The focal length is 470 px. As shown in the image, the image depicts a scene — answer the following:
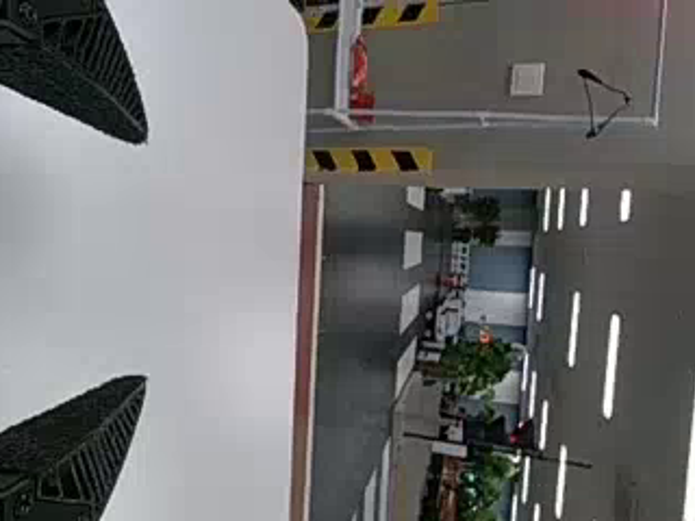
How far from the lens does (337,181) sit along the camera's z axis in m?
2.682

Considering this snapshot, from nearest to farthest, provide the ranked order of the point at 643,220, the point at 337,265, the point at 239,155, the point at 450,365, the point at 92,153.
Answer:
the point at 92,153 → the point at 239,155 → the point at 337,265 → the point at 643,220 → the point at 450,365

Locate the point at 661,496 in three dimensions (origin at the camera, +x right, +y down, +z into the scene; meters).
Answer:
(2.810, 2.116, 4.280)

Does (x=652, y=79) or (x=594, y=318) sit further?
(x=594, y=318)

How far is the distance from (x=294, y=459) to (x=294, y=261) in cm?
283.2

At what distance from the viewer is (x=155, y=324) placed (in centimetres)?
35.6

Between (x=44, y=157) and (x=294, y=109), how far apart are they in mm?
347

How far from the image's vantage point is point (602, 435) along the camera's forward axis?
245.21 inches

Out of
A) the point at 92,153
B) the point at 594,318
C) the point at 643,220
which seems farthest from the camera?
the point at 594,318

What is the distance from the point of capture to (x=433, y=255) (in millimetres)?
10120

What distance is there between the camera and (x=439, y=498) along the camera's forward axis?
36.609 feet

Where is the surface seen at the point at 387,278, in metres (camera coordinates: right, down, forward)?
(0.477, 0.222, 5.705)

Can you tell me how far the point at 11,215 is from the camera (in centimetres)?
24.3

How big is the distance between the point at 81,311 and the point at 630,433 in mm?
6169

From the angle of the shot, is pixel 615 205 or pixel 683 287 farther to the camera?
pixel 615 205

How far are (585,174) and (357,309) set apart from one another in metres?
2.612

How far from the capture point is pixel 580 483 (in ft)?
23.282

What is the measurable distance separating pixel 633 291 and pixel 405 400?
3.430 metres

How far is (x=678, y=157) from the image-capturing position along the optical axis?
1764mm

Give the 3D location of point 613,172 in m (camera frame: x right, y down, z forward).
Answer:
(1.101, -0.365, 1.973)

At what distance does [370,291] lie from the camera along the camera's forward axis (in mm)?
4833

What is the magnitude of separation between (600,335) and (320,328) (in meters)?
4.953

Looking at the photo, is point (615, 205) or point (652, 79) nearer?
point (652, 79)
